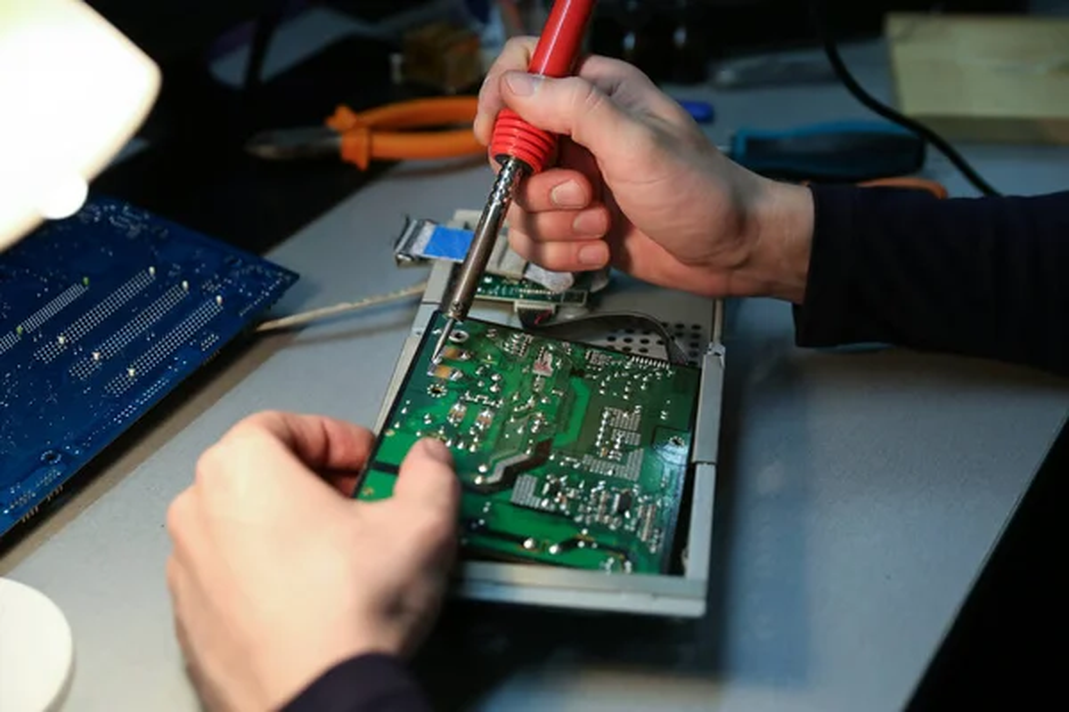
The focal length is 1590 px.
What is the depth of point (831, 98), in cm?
108.1
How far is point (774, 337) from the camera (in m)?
0.86
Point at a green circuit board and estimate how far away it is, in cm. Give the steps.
Location: (549, 445)
Opposite edges: (399, 396), (681, 488)
Size in the image = √((681 - 399)² + (488 - 396)²) = 297 px
Actual size ≈ 13.4 cm
Depth = focal length · actual size / size in the image = 1590 · 13.4 / 297 = 71.7 cm
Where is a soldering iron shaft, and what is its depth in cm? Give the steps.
Location: (481, 246)
Opposite edges: (435, 358), (517, 159)
Size in the image = √((517 - 435)² + (358 - 159)²) = 215 px
Actual size ≈ 10.3 cm
Depth = focal length · actual size / size in the image = 1590 · 10.3 / 215 = 76.2 cm
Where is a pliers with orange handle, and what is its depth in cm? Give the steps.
Location: (380, 134)
Opposite edges: (246, 146), (471, 125)
Size in the image = √((471 - 246)² + (146 - 125)²) = 226 px
Actual size ≈ 14.0 cm
Depth = focal length · actual size / size in the image = 1590 · 14.0 / 226 = 98.5 cm
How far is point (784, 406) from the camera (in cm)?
81.2
